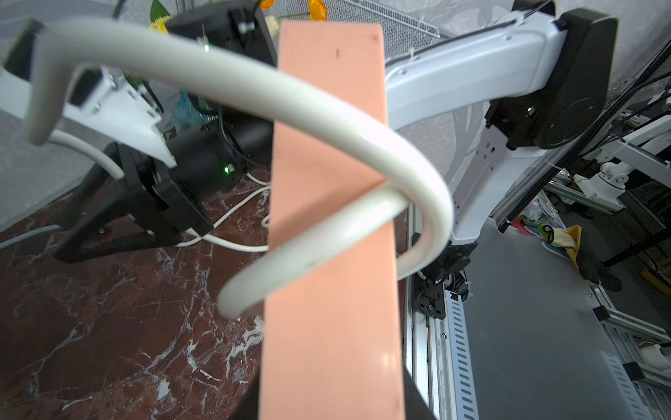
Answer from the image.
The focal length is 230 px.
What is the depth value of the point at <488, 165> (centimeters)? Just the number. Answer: 31.9
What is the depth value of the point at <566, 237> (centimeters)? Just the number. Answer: 71.3
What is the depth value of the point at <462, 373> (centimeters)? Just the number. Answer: 42.4
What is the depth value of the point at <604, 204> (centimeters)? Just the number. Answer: 97.7
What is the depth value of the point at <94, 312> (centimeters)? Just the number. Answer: 35.3
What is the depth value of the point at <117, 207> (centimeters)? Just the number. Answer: 17.2
